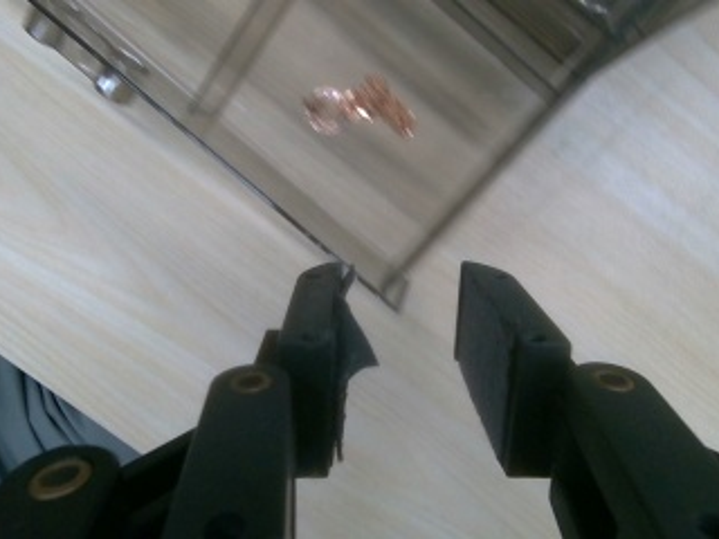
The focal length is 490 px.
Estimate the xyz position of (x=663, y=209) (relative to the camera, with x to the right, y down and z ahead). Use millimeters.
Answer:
(109, -21, 175)

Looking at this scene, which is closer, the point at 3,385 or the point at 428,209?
the point at 428,209

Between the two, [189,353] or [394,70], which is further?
[189,353]

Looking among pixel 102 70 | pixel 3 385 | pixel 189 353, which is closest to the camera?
pixel 102 70

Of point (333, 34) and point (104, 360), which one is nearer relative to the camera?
point (333, 34)

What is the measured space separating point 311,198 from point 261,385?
0.117 m

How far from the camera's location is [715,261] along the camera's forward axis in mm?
177

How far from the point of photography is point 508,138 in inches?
6.80

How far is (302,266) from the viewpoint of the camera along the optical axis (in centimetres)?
18.5

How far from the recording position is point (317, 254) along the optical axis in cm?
18.4

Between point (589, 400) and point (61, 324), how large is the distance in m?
0.197

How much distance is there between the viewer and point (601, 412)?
64 mm

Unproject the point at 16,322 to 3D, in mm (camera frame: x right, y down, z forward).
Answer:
(-138, 21, 194)

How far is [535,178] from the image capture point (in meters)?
0.175

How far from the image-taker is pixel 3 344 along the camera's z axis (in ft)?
0.643

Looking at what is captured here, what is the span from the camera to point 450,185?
177mm

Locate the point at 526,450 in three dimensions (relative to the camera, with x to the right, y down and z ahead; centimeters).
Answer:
(2.7, 2.9, 7.8)

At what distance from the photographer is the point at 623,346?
0.606 ft

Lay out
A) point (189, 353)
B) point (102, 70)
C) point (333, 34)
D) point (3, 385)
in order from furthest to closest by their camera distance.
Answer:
point (3, 385), point (189, 353), point (333, 34), point (102, 70)

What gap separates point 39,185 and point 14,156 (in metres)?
0.014

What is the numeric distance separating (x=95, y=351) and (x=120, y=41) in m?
0.119

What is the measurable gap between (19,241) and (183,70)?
0.093 metres

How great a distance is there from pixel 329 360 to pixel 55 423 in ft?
0.810
